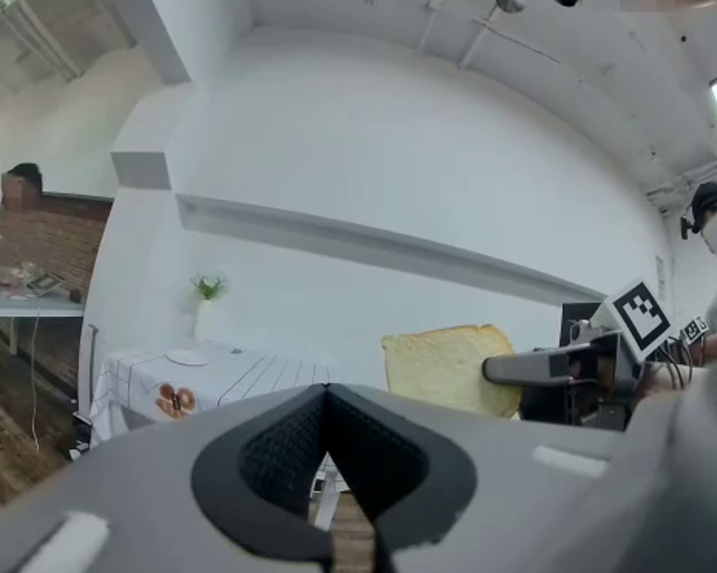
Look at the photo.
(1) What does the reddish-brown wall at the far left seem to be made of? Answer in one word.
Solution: Brick
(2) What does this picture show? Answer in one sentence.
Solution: It shows a wide-angle view from a gripper in a white-walled room, with a second gripper holding a slice of bread near a table covered by a lined white cloth.
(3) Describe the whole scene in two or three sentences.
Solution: A gripper with dark, textured fingers fills the bottom of the view, while another gripper on the right holds up a slice of bread. Behind them is a table with a white cloth patterned with dark lines, holding a plate and a white vase with a green plant. The room has tall white walls and a high ceiling, with a brick wall off to the left.
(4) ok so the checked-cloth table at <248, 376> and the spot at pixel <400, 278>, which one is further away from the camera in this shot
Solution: The spot at pixel <400, 278>
